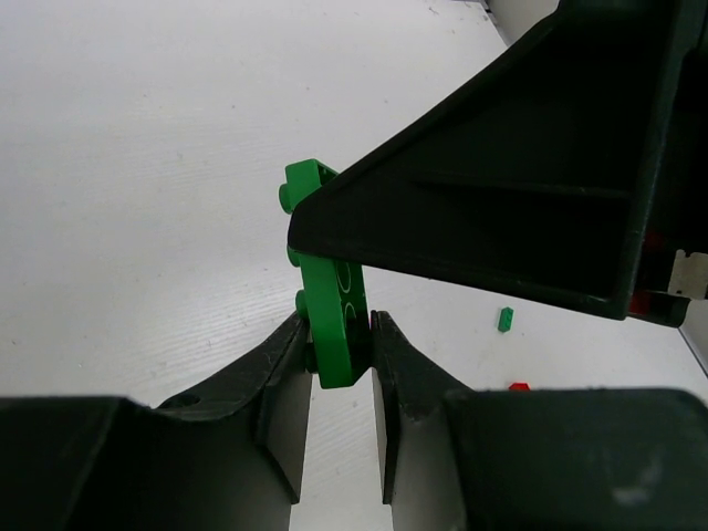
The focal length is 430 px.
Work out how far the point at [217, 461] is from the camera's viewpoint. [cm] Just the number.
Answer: 6.0
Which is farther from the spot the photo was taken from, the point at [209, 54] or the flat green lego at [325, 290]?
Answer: point at [209, 54]
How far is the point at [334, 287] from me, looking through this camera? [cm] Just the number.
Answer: 12.1
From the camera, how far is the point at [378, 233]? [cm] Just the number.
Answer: 10.9
